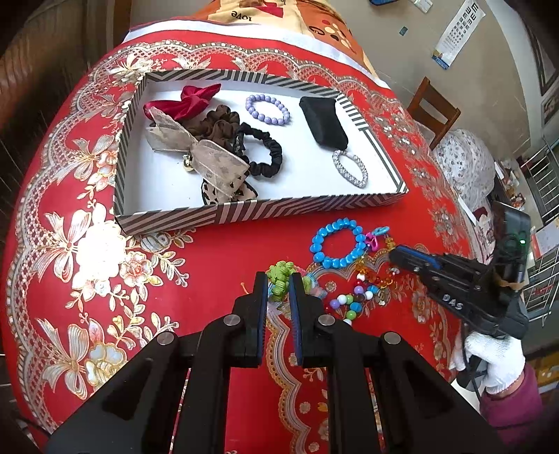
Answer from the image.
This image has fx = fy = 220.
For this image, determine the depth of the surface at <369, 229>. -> About 0.247 m.
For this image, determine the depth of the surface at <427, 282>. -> About 0.156 m.
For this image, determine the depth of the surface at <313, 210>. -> About 0.213 m.
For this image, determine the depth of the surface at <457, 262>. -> About 0.183 m.
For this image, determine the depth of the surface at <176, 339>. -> About 0.066 m.
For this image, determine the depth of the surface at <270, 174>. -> About 0.211 m.
